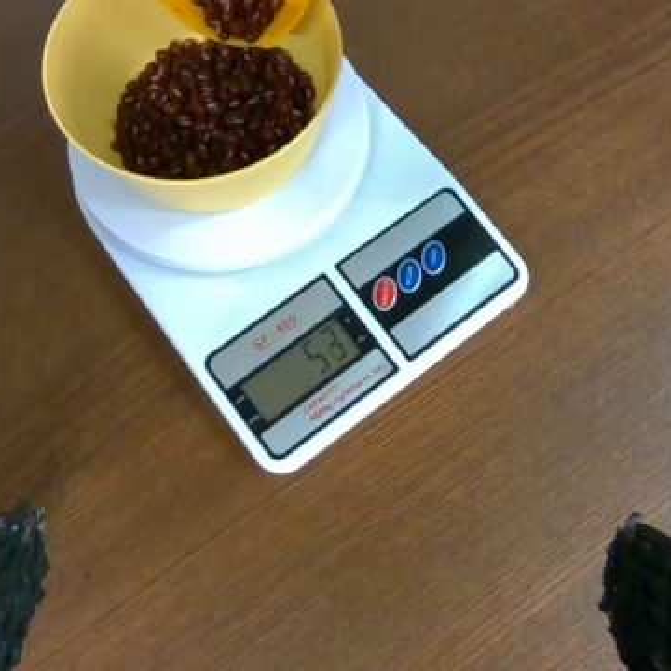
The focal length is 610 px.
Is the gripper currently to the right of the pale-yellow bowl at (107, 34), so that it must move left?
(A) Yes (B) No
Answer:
A
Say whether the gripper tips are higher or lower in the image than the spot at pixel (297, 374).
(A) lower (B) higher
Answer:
A
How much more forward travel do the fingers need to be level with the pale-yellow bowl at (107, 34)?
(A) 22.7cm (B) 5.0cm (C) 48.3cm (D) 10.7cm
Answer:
A
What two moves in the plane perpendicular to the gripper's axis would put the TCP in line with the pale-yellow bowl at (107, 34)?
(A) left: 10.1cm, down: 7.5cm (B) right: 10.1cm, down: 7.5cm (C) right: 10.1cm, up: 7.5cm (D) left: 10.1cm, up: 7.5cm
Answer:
D
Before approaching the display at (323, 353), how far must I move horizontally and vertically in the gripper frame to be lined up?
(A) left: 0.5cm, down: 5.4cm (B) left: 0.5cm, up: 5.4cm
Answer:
A
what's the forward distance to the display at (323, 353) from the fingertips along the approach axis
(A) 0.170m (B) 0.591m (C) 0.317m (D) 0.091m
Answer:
A
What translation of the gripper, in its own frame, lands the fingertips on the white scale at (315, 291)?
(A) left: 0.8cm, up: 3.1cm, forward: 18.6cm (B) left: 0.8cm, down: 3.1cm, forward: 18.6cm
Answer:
B
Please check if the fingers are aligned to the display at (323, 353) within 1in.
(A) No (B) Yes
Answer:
A
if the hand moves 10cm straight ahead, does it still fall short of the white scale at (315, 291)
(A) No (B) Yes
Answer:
B
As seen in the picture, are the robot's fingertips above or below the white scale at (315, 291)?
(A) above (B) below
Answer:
B
